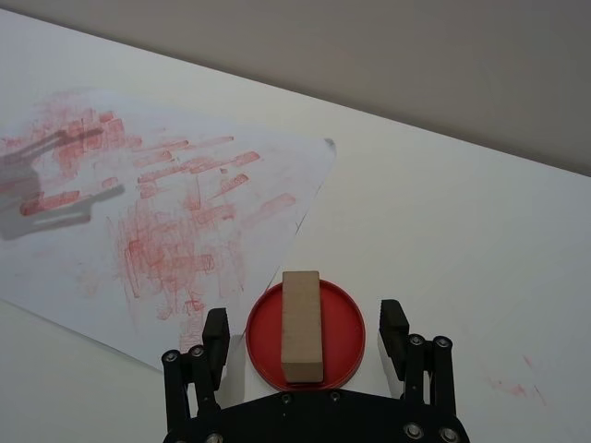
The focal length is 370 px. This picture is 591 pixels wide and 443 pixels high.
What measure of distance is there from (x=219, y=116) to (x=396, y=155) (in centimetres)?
16.3

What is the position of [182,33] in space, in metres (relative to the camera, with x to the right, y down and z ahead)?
(-0.118, -0.199, 0.382)

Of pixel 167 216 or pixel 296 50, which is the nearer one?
pixel 167 216

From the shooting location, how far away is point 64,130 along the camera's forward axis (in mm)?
327

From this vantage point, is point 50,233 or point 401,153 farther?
point 401,153

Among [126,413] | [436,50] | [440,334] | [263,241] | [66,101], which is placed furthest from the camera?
[66,101]

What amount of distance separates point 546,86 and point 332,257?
7.46 inches

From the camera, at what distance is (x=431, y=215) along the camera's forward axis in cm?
25.9

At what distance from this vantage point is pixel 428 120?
1.028 ft

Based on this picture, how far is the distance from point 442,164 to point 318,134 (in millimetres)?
105

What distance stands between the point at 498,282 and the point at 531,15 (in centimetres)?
16.8

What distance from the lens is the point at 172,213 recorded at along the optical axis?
0.858 ft

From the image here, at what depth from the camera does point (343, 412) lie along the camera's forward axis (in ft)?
0.350

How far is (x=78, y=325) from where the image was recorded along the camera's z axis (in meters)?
0.209

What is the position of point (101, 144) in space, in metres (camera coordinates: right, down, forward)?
(-0.167, -0.067, 0.313)

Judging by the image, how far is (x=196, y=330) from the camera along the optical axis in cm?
20.5

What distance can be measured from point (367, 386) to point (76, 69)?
42.5 centimetres

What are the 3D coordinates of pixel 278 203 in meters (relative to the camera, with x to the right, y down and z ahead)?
(-0.012, -0.014, 0.268)

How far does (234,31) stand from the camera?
34.8 centimetres

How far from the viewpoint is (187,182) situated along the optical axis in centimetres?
28.2

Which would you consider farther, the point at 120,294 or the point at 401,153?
the point at 401,153

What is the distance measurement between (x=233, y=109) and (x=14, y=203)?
0.192m

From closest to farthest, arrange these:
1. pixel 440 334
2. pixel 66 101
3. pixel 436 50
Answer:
1. pixel 440 334
2. pixel 436 50
3. pixel 66 101
